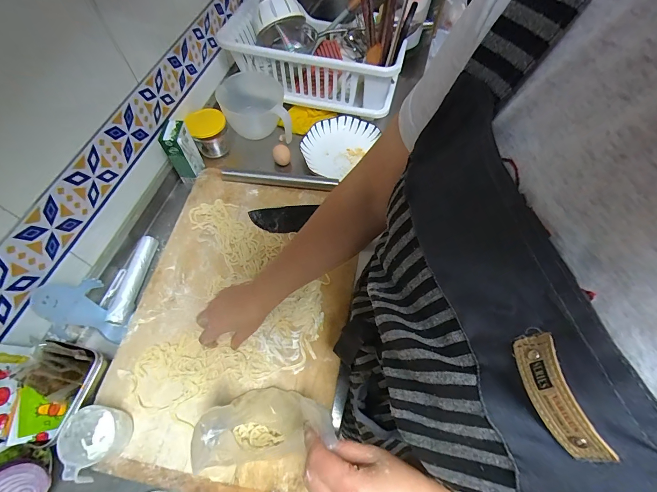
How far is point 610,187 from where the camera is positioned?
0.139 meters

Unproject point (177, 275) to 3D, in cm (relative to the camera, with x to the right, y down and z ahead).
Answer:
(-28.0, 5.4, 59.8)

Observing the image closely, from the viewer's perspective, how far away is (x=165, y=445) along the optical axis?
47.5 cm

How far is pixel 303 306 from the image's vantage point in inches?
22.56

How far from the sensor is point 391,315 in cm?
26.7

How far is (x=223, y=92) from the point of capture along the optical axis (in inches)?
29.74

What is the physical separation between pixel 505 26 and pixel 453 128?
2.28 inches

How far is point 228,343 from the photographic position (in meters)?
0.531

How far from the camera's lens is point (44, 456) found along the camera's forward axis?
1.508 ft

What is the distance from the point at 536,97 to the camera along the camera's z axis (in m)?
0.168

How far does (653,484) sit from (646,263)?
0.087 meters

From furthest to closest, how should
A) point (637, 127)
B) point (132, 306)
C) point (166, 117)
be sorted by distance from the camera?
1. point (166, 117)
2. point (132, 306)
3. point (637, 127)

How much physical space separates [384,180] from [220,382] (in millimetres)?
402

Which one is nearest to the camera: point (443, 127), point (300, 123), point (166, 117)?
point (443, 127)

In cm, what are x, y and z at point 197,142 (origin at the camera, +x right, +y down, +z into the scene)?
(-29.7, -23.4, 72.9)

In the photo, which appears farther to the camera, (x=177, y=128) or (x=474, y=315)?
(x=177, y=128)

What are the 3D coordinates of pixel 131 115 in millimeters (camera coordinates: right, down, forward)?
(-356, -236, 583)

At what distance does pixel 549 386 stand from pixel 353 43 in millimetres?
854

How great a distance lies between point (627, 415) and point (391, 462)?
21.0 cm

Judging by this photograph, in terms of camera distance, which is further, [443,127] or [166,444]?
[166,444]

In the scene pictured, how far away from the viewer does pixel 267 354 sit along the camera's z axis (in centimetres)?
53.9

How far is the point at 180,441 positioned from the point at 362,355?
32.1 centimetres

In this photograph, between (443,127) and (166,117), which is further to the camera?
(166,117)
